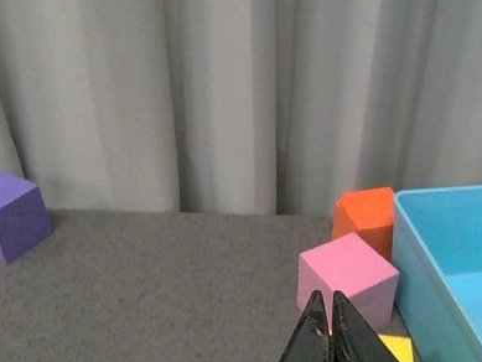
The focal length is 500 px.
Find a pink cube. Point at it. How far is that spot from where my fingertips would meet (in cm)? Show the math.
Where the fingertips would meet: pixel (313, 304), depth ≈ 10.0 cm
Pink cube: pixel (346, 280), depth ≈ 37.7 cm
Ahead = object depth - fingertip depth = 37.7 - 10.0 = 27.7 cm
Right of the fingertips ≈ 4.7 cm
Down from the fingertips ≈ 4.4 cm
Distance = √(ahead² + right² + down²) = √(27.7² + 4.7² + 4.4²) = 28.4 cm
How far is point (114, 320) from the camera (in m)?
0.426
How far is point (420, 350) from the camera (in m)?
0.390
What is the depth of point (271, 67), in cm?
48.4
